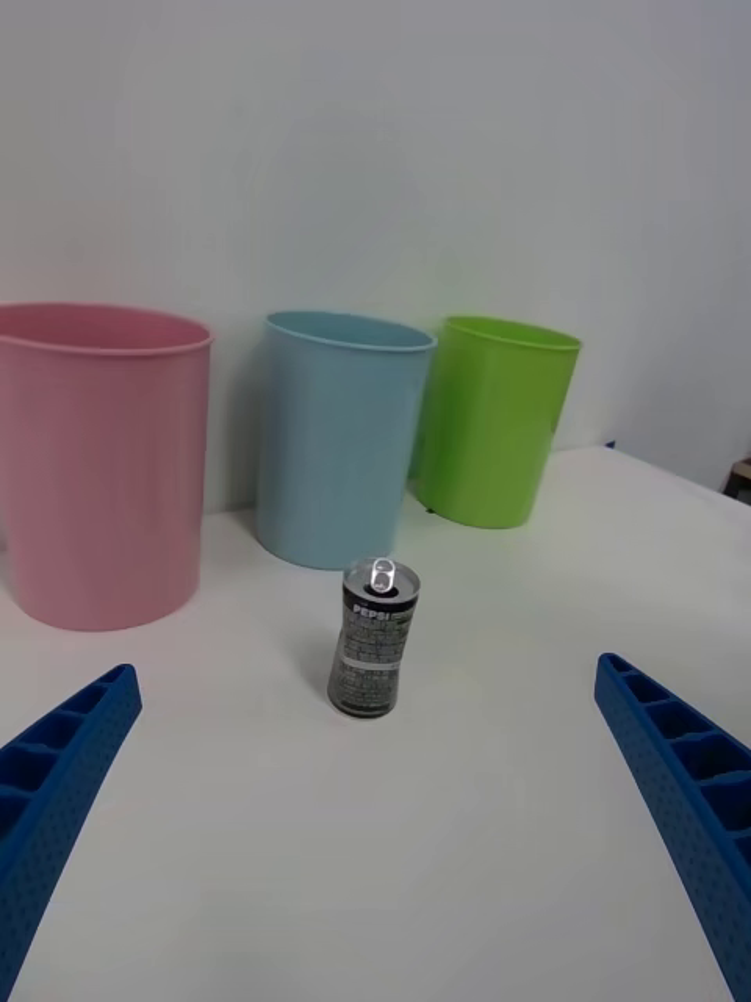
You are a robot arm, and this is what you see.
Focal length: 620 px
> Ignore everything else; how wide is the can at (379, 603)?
The can at (379, 603): about 41 millimeters.
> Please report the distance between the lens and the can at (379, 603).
That's 388 millimeters.
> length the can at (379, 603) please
around 111 millimeters
